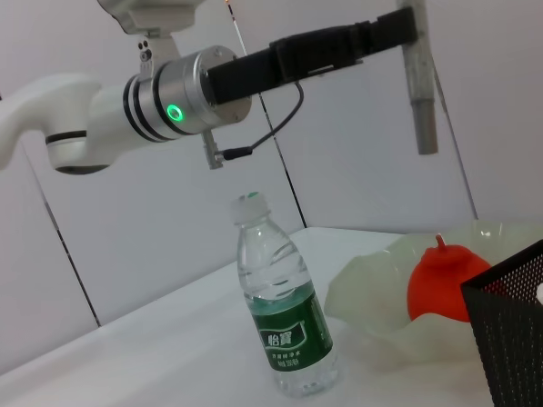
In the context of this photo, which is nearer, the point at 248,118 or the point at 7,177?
the point at 7,177

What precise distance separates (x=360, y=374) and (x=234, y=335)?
0.217m

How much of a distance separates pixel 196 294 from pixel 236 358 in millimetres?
282

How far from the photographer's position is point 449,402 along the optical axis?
40.2 cm

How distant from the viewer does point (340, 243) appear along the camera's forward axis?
2.843ft

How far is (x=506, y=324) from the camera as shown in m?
0.296

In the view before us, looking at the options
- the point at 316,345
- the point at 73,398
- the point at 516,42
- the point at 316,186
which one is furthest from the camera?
the point at 316,186

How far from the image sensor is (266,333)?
1.523ft

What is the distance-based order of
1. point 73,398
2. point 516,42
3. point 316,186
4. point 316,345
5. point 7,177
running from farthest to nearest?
point 316,186, point 7,177, point 73,398, point 516,42, point 316,345

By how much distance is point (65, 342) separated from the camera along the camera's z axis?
34.08 inches

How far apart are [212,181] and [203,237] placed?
9.9 centimetres

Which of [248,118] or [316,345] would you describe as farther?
[248,118]

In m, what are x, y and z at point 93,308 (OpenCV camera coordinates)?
(-0.282, 0.166, 0.883)

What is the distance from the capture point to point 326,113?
33.79 inches

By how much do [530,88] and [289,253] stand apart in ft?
1.019

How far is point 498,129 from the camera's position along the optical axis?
61.1 centimetres

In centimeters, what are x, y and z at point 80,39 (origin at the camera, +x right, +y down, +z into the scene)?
(-29.4, -25.3, 86.0)

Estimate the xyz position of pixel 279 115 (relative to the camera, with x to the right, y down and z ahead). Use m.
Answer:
(0.014, -0.155, 0.969)

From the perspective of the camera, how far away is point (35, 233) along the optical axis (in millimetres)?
841

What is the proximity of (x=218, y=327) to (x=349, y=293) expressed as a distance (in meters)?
0.222

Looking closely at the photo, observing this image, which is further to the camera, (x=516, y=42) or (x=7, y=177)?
(x=7, y=177)

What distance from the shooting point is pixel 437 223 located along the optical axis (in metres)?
0.752

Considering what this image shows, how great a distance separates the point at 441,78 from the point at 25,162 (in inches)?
23.68
